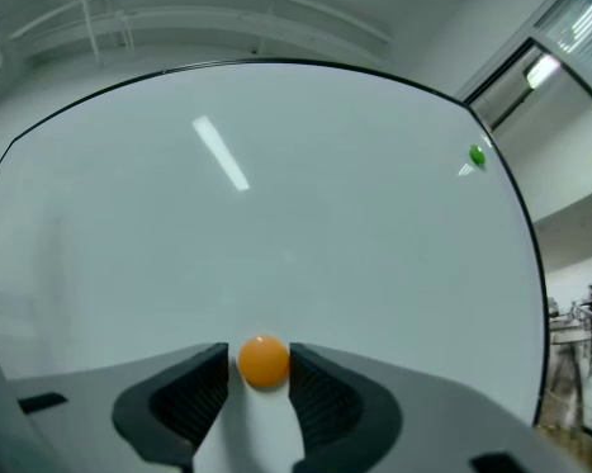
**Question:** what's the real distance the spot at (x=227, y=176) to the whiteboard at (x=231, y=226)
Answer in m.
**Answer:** 0.049

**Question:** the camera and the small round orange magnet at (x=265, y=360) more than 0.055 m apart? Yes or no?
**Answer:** Yes.

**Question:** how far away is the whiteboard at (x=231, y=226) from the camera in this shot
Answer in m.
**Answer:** 0.140

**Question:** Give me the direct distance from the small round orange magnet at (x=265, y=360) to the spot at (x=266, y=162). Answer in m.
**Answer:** 0.157

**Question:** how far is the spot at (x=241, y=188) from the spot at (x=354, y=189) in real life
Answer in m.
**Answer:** 0.098

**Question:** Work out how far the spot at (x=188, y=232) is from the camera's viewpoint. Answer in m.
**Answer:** 0.133

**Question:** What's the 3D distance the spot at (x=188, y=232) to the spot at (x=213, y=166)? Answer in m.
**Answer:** 0.067

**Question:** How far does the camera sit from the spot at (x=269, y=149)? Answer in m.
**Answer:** 0.174

